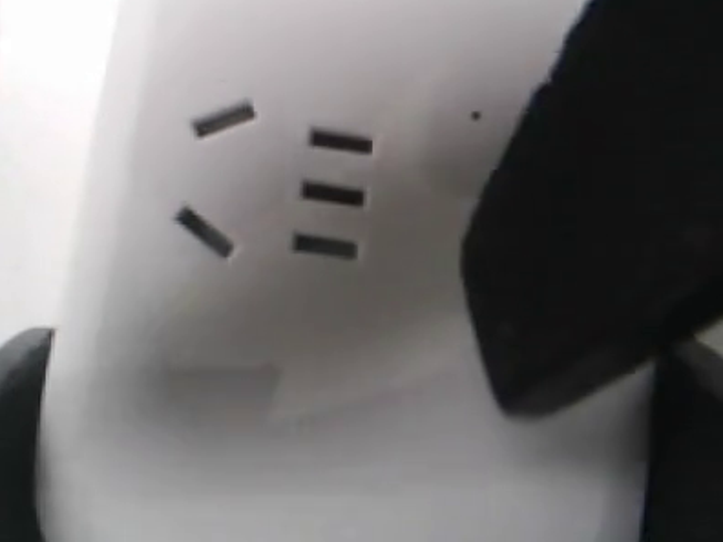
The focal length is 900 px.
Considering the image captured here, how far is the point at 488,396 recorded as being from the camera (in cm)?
9.9

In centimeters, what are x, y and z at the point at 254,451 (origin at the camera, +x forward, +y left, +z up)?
(9.7, 1.1, -1.9)

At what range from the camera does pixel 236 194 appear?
0.312 feet

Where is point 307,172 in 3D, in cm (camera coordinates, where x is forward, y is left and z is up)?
(9.6, 0.6, 1.1)

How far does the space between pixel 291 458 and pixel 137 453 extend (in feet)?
0.053

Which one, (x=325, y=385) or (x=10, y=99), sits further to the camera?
(x=10, y=99)

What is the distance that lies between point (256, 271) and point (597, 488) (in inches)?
1.82

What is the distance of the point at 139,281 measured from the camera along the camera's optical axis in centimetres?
9.5

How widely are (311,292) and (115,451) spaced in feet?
0.086

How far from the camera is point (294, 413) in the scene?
9.7 cm

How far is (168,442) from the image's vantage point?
96mm

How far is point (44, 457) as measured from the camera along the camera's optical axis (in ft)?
0.328

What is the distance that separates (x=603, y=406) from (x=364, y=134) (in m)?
0.041

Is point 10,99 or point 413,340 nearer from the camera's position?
point 413,340

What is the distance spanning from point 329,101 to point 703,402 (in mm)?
51

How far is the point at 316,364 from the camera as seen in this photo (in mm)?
96

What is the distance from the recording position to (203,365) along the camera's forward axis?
0.313 ft

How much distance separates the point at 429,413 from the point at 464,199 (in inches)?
0.93

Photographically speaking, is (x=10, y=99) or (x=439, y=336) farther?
(x=10, y=99)

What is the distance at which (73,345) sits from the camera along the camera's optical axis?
9.6 cm

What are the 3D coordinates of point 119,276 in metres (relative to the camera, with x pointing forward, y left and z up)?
(0.094, 0.025, -0.001)
